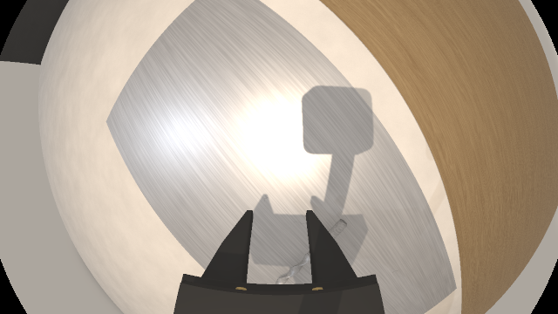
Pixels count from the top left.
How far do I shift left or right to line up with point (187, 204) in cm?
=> 10 cm to the left
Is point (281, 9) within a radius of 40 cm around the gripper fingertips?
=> yep
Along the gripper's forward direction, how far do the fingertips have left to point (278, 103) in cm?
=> 7 cm
